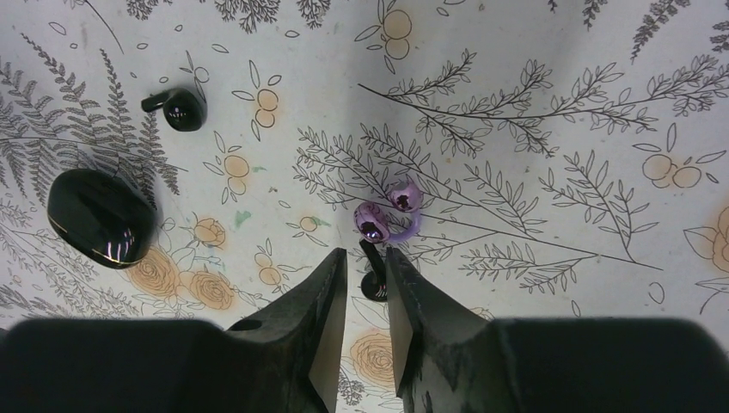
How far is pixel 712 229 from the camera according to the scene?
0.135 metres

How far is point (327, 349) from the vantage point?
88mm

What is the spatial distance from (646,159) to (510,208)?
0.049 meters

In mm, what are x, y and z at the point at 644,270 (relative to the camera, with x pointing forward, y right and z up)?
(147, 111, -24)

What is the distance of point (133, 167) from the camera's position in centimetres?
19.0

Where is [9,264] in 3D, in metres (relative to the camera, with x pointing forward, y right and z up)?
(0.252, -0.246, -0.037)

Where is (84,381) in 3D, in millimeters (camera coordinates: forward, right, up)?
(30, -23, -14)

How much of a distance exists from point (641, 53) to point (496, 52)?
0.147 ft

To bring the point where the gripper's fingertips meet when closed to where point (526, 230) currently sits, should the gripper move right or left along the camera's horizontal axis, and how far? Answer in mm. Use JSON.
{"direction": "right", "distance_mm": 66}

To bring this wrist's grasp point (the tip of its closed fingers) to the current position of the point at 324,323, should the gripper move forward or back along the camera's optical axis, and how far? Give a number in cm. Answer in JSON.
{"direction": "back", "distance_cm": 6.7}

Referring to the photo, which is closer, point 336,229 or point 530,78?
point 530,78

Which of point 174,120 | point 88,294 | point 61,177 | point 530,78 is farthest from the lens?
point 88,294

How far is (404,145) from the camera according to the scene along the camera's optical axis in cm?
15.0

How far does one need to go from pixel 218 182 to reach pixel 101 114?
67mm

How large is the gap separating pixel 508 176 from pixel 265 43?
0.358 feet

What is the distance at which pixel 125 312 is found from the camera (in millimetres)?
243

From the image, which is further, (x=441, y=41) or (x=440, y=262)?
(x=440, y=262)

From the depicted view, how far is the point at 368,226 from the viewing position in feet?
0.523

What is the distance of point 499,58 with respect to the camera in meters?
0.129

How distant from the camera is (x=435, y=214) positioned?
0.159 metres

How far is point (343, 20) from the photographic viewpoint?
0.136 meters

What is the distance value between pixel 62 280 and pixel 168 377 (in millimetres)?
286

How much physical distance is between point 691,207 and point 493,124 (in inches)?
3.04

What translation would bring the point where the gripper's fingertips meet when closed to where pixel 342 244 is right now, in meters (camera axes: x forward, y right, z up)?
(0.028, -0.011, 0.002)

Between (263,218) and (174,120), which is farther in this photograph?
(263,218)

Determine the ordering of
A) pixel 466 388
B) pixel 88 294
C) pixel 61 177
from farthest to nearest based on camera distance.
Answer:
pixel 88 294
pixel 61 177
pixel 466 388

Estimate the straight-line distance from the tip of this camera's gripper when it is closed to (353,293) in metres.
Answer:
0.046
